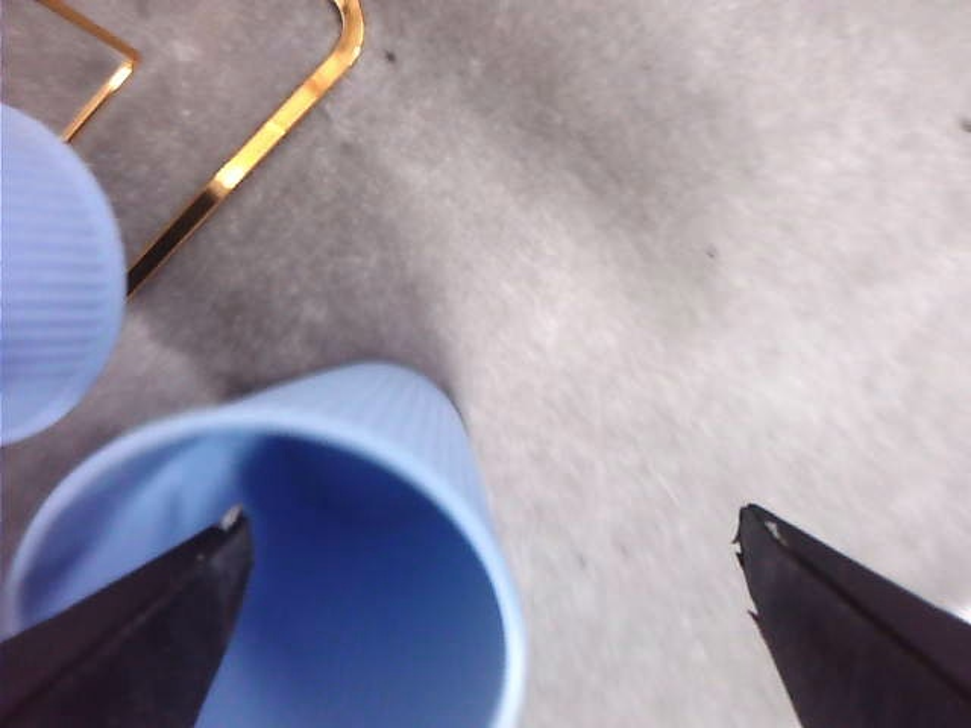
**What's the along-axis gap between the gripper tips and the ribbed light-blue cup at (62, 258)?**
1.7 in

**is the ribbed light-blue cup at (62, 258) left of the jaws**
Yes

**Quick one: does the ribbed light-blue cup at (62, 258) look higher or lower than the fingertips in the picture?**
Higher

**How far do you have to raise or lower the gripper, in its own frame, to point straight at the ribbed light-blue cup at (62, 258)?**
1.6 in up

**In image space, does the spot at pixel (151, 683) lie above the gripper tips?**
No

